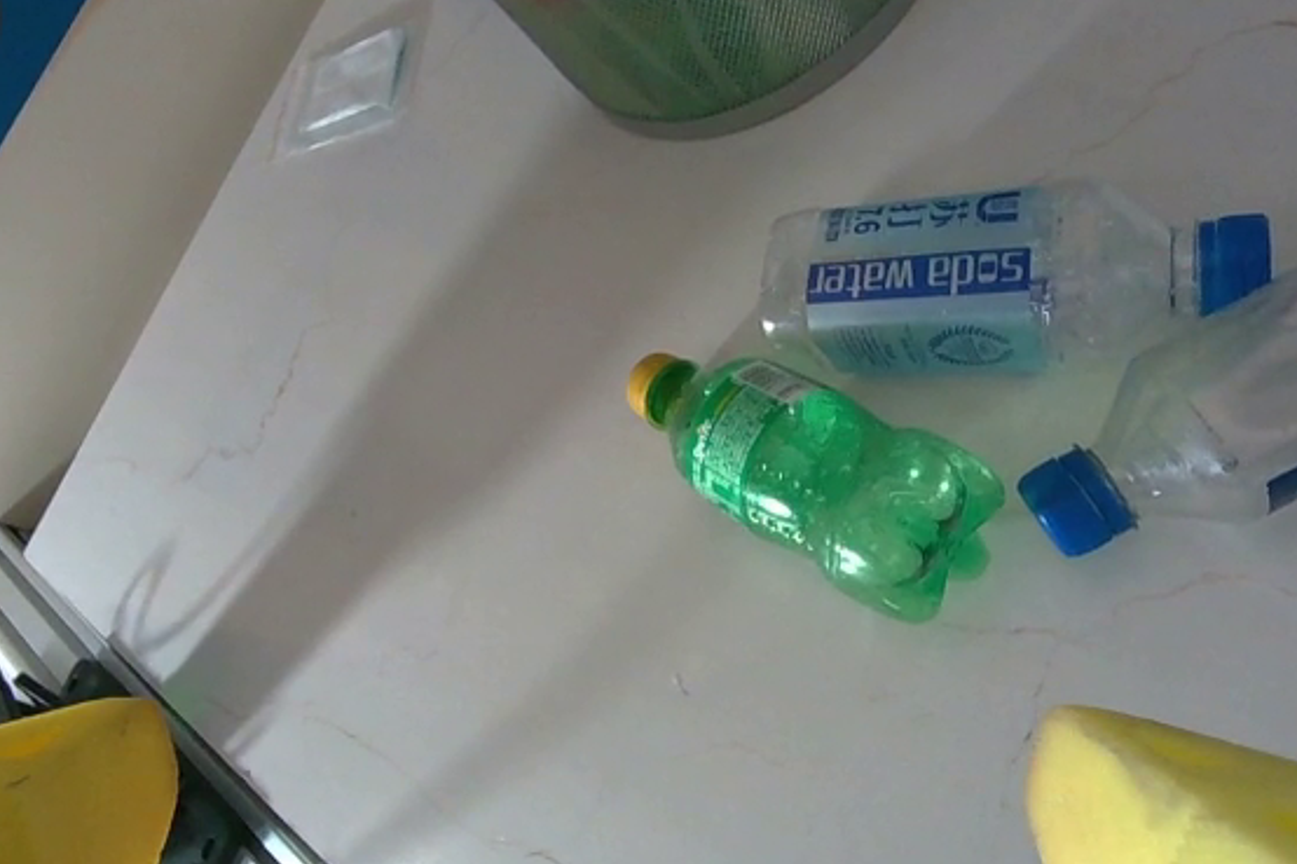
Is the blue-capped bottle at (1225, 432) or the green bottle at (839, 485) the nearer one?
Of the blue-capped bottle at (1225, 432) and the green bottle at (839, 485), nearest the camera position is the blue-capped bottle.
